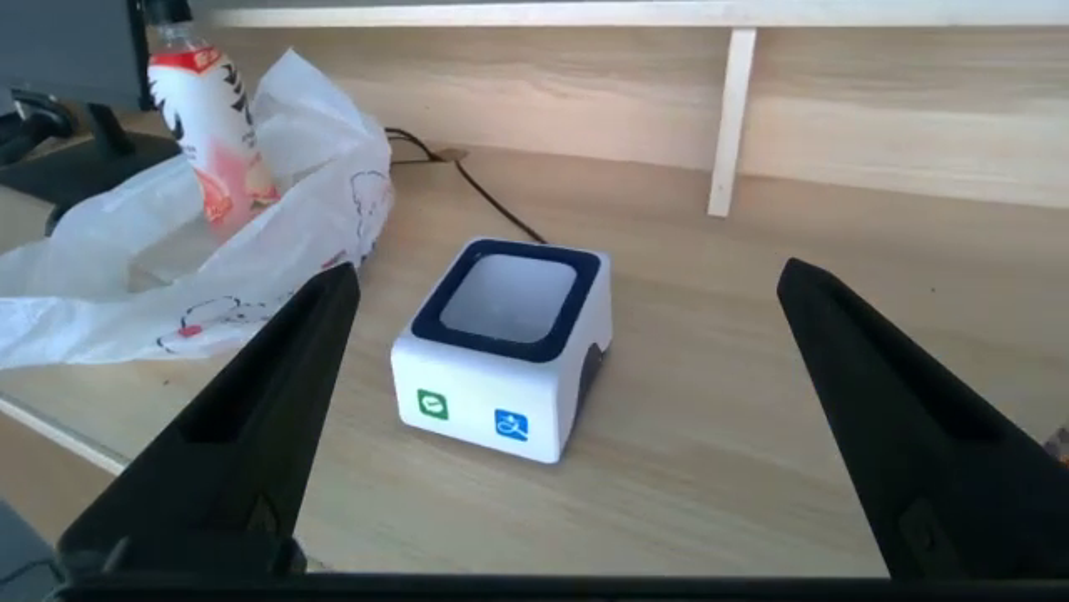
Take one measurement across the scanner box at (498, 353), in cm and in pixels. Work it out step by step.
Physical size ~ 12.8 cm
Edges: (473, 444), (529, 242)
Size in the image = sqrt((529 - 473)**2 + (444 - 242)**2) = 210 px
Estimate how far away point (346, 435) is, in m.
0.320
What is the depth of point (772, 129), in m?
0.529
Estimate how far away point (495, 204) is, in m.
0.555
